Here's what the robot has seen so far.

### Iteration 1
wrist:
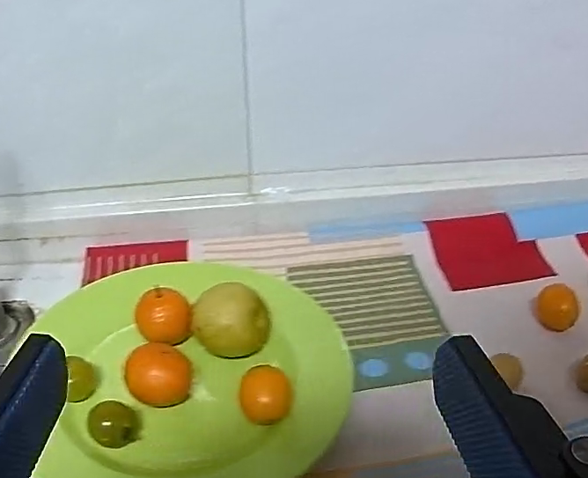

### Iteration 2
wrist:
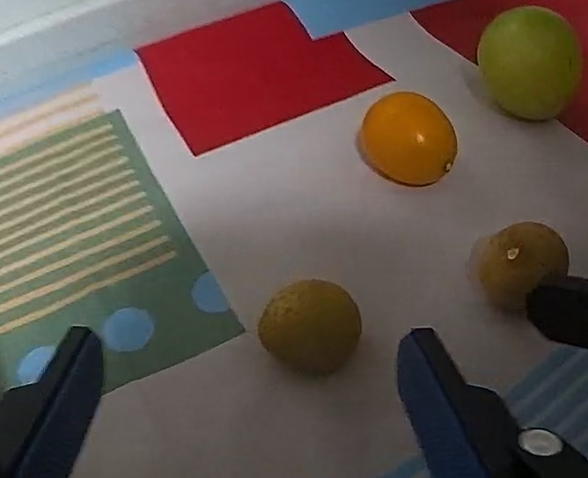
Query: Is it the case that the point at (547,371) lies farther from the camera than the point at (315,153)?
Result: No.
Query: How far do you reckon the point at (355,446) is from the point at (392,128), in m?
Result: Approx. 0.109m.
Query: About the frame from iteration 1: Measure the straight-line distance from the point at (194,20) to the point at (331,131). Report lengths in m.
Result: Approx. 0.145m.
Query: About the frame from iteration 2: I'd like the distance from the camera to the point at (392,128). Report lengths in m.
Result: Approx. 0.188m.
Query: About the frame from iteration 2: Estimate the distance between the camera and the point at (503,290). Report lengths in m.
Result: Approx. 0.152m.
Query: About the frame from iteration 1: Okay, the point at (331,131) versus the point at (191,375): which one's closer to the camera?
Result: The point at (191,375).
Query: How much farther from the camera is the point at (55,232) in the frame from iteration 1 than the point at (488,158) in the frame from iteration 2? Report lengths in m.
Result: 0.225m.
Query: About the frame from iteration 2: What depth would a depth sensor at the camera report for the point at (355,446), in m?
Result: Approx. 0.137m.
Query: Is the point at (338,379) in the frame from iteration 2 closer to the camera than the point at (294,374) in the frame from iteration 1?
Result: Yes.
